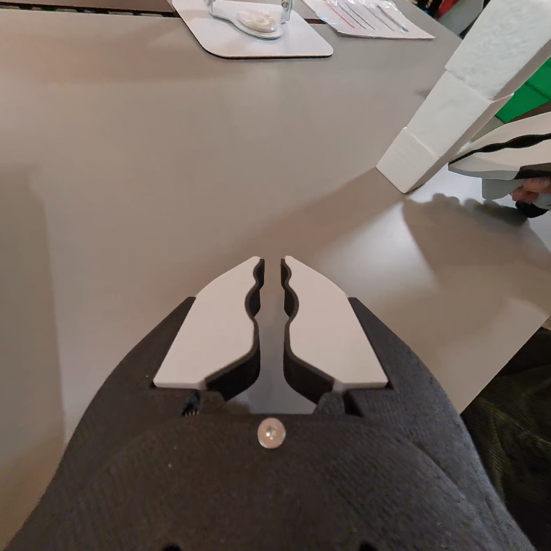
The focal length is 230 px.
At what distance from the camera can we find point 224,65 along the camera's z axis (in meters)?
0.309

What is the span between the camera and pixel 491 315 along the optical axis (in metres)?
0.215

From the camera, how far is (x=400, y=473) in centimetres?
4.4

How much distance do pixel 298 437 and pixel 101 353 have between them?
0.143 meters

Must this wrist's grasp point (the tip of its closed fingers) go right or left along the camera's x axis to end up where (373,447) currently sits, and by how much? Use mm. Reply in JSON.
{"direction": "right", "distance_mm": 22}

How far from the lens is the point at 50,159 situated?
19.1 cm

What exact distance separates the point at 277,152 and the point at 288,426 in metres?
0.264

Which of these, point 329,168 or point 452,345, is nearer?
point 452,345

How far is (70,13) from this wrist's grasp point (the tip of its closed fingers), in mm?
430

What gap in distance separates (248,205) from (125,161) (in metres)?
0.116

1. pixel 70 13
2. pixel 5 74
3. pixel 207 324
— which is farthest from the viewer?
pixel 70 13

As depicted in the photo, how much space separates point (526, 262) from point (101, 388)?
384mm

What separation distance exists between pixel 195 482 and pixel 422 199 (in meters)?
0.321

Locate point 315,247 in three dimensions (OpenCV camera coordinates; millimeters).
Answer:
(36, -25, 209)

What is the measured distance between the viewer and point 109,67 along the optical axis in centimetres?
25.8

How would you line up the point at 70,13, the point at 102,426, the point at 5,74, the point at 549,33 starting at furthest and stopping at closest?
the point at 70,13
the point at 5,74
the point at 549,33
the point at 102,426

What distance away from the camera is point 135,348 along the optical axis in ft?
0.241

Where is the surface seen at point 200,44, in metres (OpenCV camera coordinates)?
(-0.104, -0.318, 0.318)

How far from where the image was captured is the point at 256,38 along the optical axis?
35.4cm

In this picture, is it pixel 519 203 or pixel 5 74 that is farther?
pixel 519 203

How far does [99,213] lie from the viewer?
0.589 feet

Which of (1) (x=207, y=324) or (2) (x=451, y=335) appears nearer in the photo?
(1) (x=207, y=324)

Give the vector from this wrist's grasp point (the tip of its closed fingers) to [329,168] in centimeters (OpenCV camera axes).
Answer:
(6.3, -11.2, 11.7)

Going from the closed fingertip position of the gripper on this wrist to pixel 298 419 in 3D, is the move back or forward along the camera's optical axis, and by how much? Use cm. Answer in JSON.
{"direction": "back", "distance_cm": 9.2}

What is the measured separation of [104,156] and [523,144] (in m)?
0.398

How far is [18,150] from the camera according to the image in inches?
7.43

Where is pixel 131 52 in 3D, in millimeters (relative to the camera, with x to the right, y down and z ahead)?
(-173, -269, 279)
